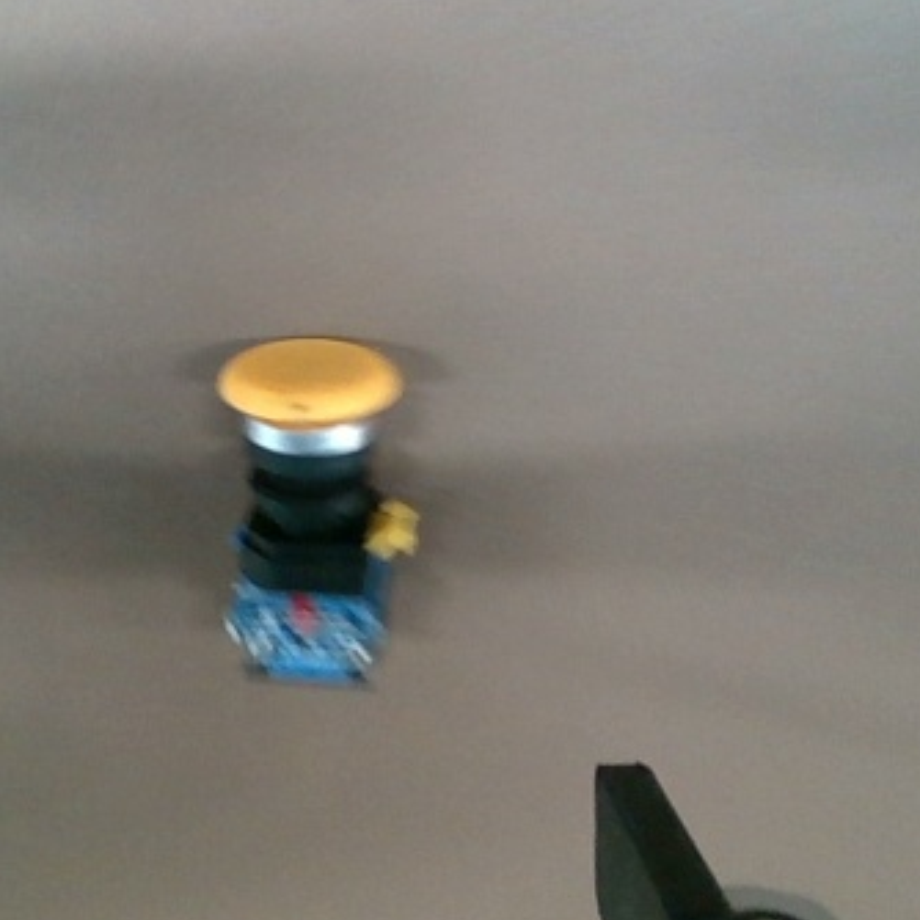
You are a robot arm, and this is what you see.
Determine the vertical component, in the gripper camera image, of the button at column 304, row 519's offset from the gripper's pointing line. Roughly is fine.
Up 20 millimeters.
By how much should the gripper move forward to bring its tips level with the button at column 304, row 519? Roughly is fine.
Roughly 93 millimeters.
